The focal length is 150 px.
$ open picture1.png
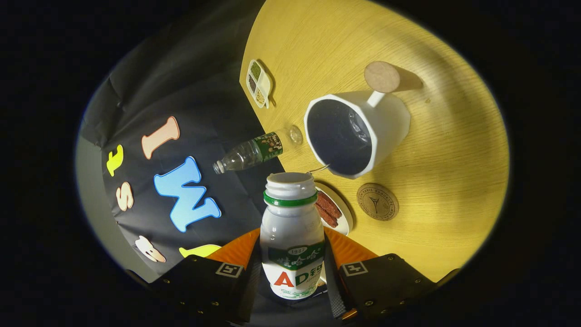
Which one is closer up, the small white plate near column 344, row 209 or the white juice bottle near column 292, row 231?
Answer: the white juice bottle
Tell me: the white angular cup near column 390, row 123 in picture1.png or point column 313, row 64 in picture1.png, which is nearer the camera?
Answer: the white angular cup near column 390, row 123 in picture1.png
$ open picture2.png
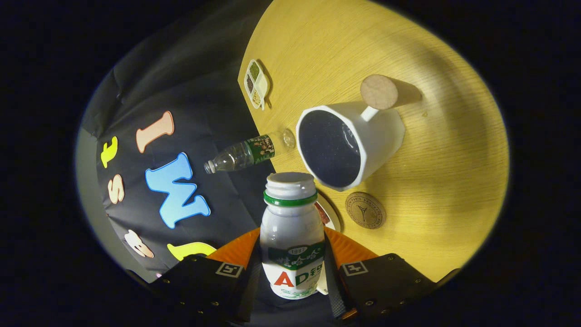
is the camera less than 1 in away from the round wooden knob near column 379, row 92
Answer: nope
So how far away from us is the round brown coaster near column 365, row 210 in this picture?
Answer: about 8.9 in
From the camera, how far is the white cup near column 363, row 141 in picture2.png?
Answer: about 3.2 in
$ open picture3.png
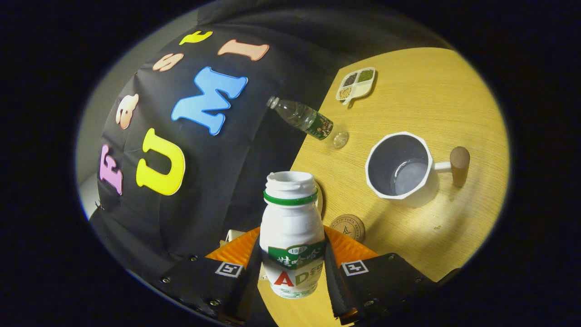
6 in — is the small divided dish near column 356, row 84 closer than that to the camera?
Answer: nope
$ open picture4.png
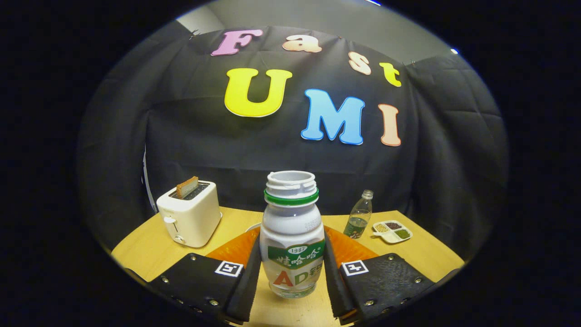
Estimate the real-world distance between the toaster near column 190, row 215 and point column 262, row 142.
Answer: about 18.6 in
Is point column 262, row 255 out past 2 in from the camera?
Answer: yep
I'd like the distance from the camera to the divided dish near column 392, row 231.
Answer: about 17.6 in
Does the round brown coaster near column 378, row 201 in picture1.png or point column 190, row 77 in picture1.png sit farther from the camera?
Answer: point column 190, row 77 in picture1.png
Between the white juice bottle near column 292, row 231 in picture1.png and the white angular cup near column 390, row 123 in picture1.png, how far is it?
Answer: about 4.6 in
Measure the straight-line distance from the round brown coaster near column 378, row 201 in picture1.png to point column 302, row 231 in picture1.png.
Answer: about 7.3 in
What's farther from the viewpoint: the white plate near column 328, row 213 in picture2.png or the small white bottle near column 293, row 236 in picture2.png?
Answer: the white plate
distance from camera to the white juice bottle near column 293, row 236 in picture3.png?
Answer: about 3.6 in
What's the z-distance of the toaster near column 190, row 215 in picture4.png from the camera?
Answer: about 11.2 in
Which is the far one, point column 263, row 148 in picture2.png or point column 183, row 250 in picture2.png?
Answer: point column 183, row 250 in picture2.png
